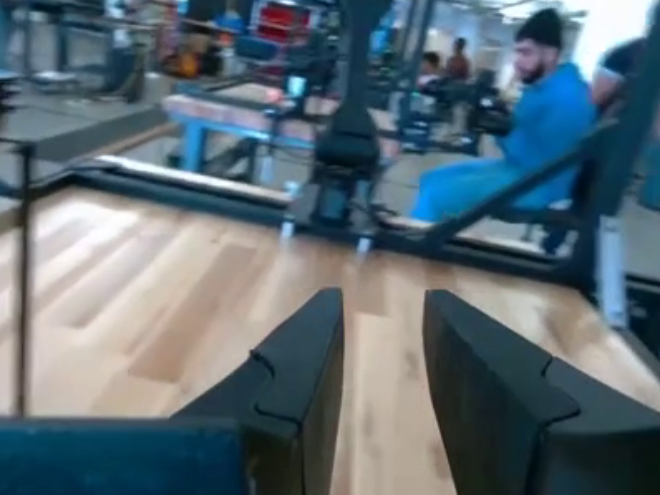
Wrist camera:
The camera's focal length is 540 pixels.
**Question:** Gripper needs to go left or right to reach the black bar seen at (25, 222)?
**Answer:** Left.

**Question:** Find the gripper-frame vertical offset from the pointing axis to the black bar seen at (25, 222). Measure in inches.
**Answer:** 1.6 in down.

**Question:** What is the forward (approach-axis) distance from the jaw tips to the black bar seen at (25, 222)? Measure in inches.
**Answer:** Roughly 6.4 in.

